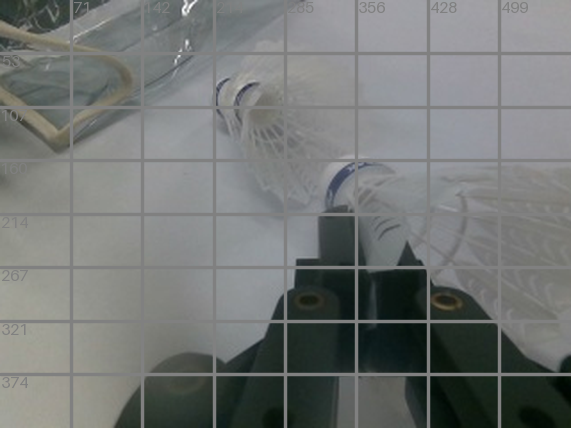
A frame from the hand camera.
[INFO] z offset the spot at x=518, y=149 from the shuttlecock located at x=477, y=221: 1.8 inches
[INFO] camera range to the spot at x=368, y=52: 10.2 inches
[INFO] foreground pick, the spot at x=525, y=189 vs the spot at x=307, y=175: the spot at x=525, y=189
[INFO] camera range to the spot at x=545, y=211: 4.8 inches
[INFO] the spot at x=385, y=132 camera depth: 8.0 inches
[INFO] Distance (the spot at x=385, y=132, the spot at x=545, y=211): 3.8 inches
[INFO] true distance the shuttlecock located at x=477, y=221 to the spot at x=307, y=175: 3.4 inches
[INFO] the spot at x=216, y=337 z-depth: 5.9 inches
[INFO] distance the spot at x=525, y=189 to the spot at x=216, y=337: 4.9 inches
